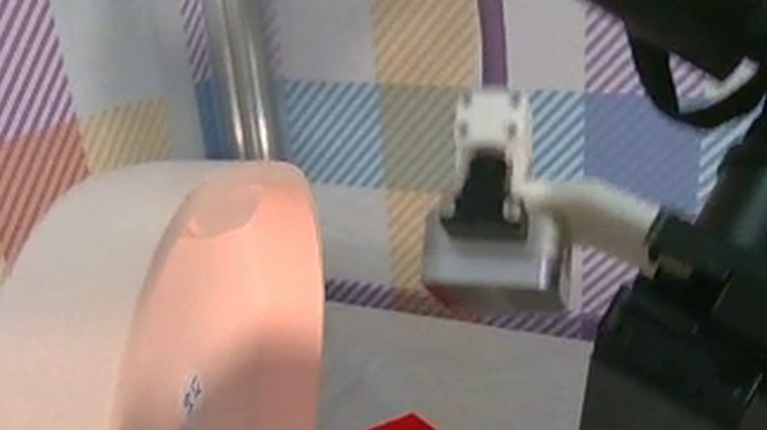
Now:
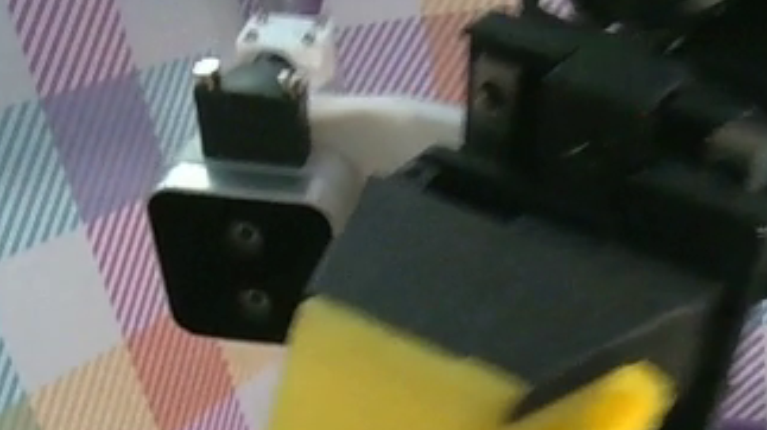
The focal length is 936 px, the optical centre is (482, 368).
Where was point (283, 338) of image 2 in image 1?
moved
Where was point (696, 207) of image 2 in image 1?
moved
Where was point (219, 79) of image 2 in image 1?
moved
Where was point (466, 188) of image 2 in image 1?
moved
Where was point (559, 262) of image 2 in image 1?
moved
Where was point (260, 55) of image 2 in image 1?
moved
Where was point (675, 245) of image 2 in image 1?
moved
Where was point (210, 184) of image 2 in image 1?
moved
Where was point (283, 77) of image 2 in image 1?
moved
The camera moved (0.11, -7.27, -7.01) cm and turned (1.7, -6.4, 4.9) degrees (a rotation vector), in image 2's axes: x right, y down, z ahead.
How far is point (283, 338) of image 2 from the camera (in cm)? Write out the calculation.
In image 1: it moved, so can't triangulate
Estimated depth ≈ 21.7 cm
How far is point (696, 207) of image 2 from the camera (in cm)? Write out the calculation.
In image 1: it moved, so can't triangulate
Estimated depth ≈ 14.7 cm
